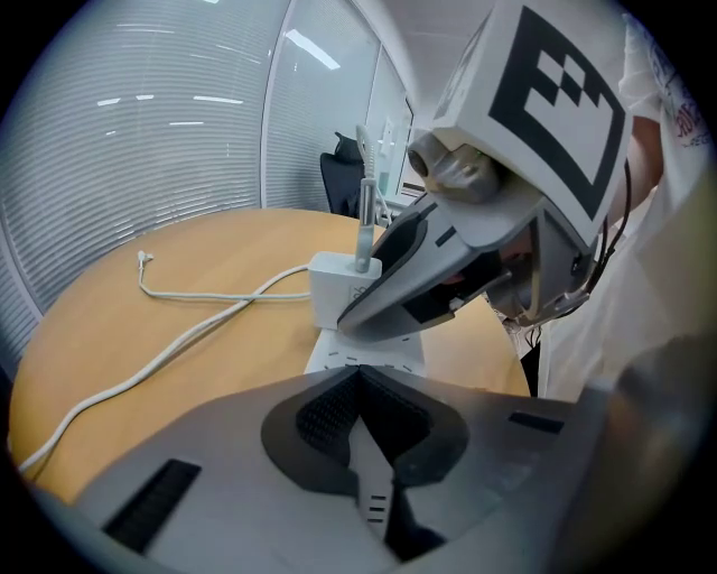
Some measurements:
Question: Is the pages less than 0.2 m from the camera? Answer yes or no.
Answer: I can't tell, because I don't see any pages.

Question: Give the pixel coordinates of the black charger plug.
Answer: I can't tell, because I don't see any black charger plug.

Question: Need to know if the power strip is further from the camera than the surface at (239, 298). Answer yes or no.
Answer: No.

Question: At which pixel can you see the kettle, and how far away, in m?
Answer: There isn't a kettle in this view.

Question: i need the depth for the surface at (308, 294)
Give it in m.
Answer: 0.188 m, roughly.

